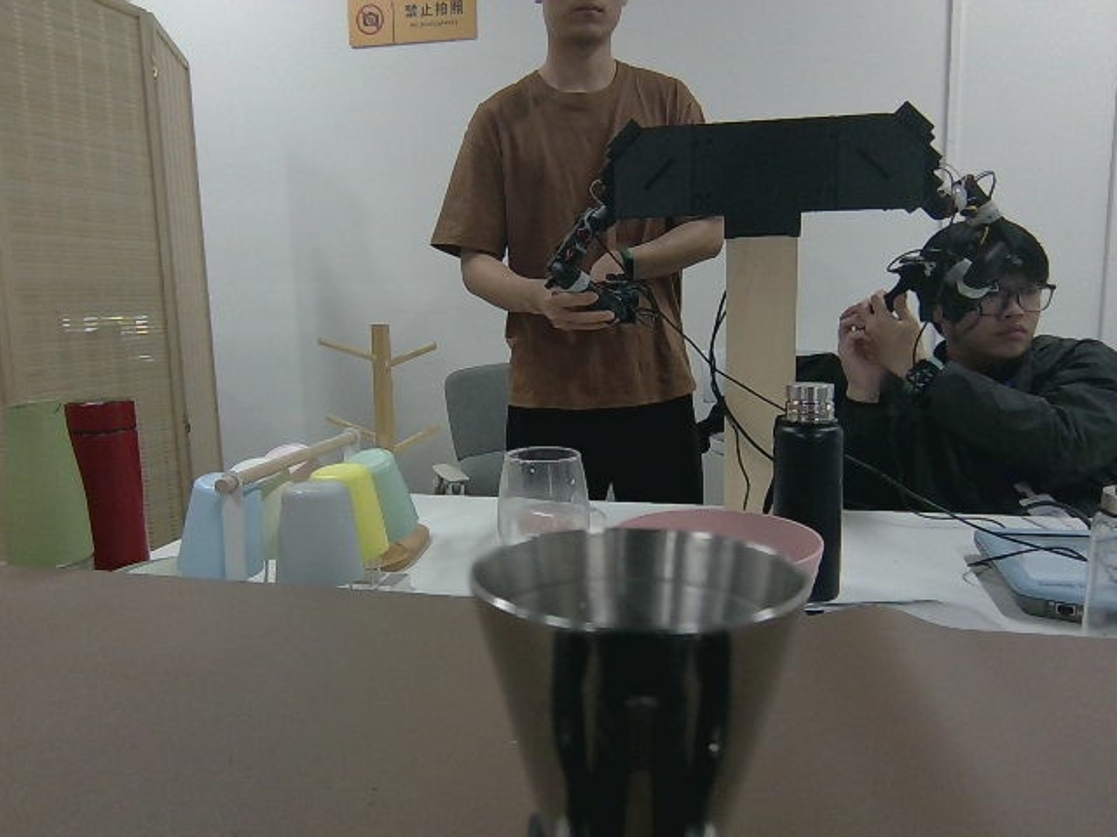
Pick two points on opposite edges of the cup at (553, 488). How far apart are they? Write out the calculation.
Real size ≈ 7.0 cm
Endpoints: (499, 499), (584, 483)
Size in the image = √((584 - 499)² + (499 - 483)²) = 86 px
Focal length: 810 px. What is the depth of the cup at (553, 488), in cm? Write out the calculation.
Distance = focal length × real size / size in the image = 810 × 7.0 / 86 = 65.9 cm
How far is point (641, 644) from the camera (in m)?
0.188
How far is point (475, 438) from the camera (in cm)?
229.2
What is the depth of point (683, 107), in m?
1.515
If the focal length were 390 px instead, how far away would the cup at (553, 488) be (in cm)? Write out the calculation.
Distance = focal length × real size / size in the image = 390 × 7.0 / 86 = 31.7 cm
